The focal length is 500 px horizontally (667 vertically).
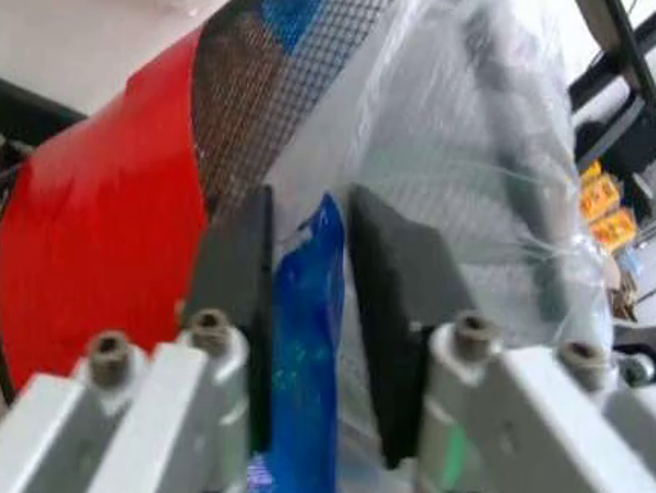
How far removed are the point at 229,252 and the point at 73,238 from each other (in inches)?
5.32

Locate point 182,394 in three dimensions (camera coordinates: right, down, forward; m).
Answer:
(-0.021, 0.016, 0.070)

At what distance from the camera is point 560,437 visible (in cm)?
6.7

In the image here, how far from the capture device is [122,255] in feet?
0.628

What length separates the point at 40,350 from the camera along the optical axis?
0.219 meters

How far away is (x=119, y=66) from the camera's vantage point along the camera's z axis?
46.5cm

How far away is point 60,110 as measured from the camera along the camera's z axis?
468 mm

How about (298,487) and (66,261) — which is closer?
(298,487)

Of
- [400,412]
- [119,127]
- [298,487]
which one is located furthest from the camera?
[119,127]

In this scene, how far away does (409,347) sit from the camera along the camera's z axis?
0.298 ft

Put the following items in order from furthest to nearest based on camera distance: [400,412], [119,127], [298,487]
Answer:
[119,127]
[298,487]
[400,412]

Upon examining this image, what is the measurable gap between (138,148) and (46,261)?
0.232 feet

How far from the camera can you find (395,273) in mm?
103

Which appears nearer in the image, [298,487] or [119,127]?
[298,487]

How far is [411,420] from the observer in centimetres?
9.7

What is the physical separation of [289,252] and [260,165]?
0.027 m

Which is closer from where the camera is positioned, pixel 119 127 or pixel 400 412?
pixel 400 412

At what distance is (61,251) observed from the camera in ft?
0.701

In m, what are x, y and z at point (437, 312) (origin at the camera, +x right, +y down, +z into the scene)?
(0.020, 0.009, 0.094)

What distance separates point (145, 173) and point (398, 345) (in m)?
0.131

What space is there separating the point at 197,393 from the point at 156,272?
0.118 m

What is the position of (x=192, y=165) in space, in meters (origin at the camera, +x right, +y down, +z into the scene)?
(-0.048, -0.022, 0.173)

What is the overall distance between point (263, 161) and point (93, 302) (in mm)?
97
